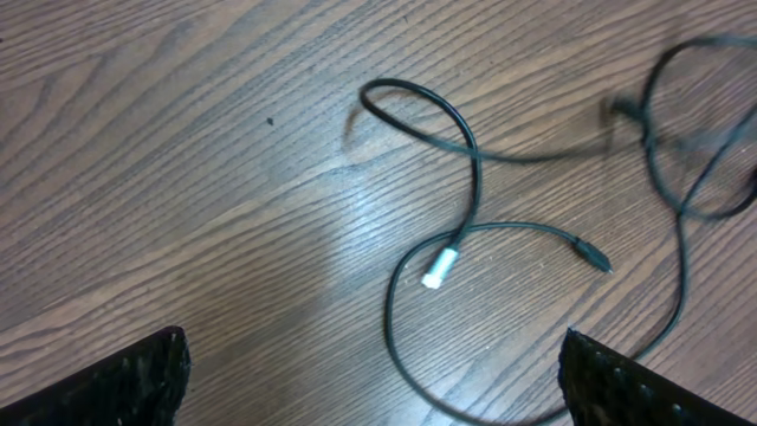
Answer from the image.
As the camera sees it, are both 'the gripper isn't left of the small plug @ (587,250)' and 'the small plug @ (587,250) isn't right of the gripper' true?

no

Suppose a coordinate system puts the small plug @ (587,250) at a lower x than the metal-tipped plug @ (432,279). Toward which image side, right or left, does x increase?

left

